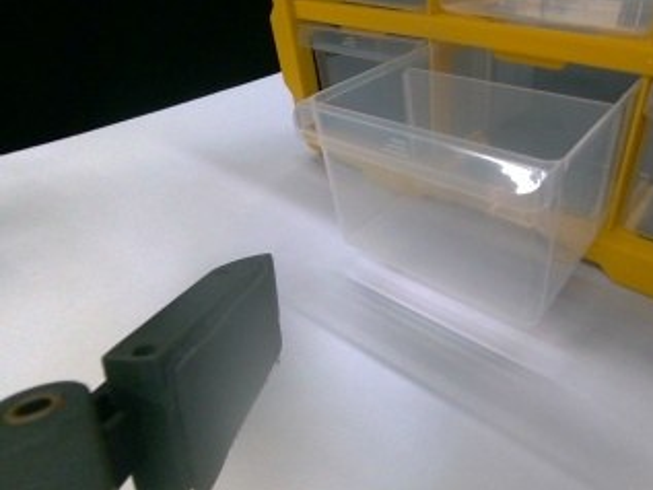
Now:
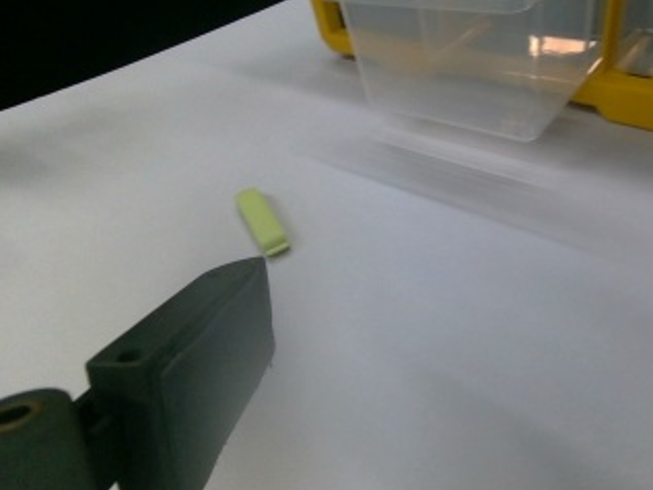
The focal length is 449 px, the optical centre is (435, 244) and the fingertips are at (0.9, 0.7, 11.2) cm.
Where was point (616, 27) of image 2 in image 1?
[626, 184]
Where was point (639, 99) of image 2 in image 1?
[647, 268]
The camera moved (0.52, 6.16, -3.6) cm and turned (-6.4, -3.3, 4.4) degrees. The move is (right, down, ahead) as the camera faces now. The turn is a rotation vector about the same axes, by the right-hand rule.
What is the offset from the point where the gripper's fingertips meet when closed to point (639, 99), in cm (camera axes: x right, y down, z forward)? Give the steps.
Same point in image 1: (647, 268)
Lens distortion: small
Corrected for the turn = (647, 268) rotated by (6.4, 3.3, -4.4) degrees = (679, 200)
Disparity in y = 200 − 99 = 101 px
Pixels from centre = 200 − 244 = -44 px
Depth = (focal length × move down − pixels from centre × move ahead) / disparity = (449 × 6.16 − (-44) × (-3.6)) / 101 = (2765.84 − 158.4) / 101 = 2607.44 / 101 = 25.8 cm
Right of the camera = (x − centre x) × depth / focal length = (639 − 435) × 25.8 / 449 = 11.7 cm
Down from the camera = (y − centre y) × depth / focal length = (99 − 244) × 25.8 / 449 = -8.3 cm
From the fingertips = (right, down, depth) − fingertips = (11.7, -8.3, 25.8) − (0.9, 0.7, 11.2) = (10.8, -9.0, 14.6) cm
Between the fingers? no
